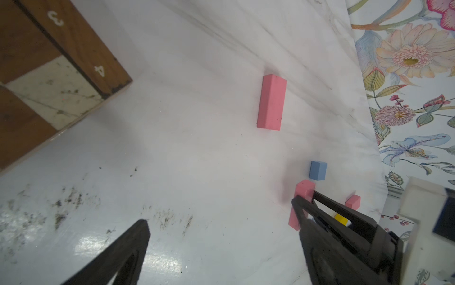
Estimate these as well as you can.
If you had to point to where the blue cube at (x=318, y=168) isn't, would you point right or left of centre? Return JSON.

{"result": "left"}

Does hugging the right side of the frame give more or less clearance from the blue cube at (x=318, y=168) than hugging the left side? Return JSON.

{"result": "less"}

